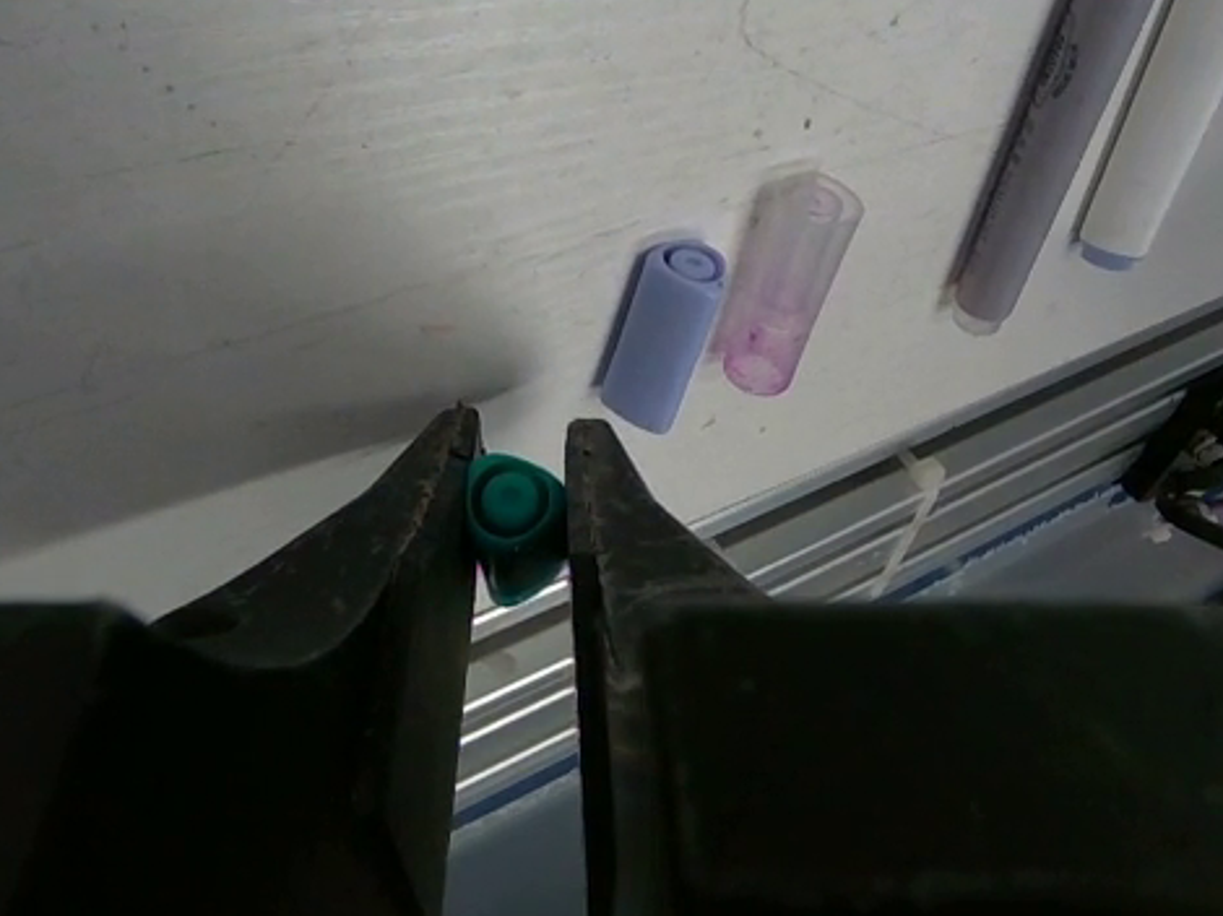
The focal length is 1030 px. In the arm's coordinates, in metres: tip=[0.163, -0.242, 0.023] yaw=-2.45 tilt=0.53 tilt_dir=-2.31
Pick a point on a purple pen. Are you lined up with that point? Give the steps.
Purple pen: pixel (1075, 81)
Spot straight below the gripper: (492, 393)
Gap right in the image ≈ 0.099 m
Gap up in the image ≈ 0.030 m
Image right, in the arm's axes = (cos(yaw), sin(yaw)) = (cos(-2.45), sin(-2.45)) = (-0.770, -0.638)
Image up, in the arm's axes = (-sin(yaw), cos(yaw)) = (0.638, -0.770)
Move = gap right × image right + gap up × image up = 0.099 × (-0.770, -0.638) + 0.030 × (0.638, -0.770) = (-0.057, -0.086) m
New position = tip + move = (0.163, -0.242) + (-0.057, -0.086) = (0.106, -0.328) m
Length of the move = √((-0.057)² + (-0.086)²) = 0.103 m
Lined up (within 0.02 m)? 0.103 ≥ 0.02, so no
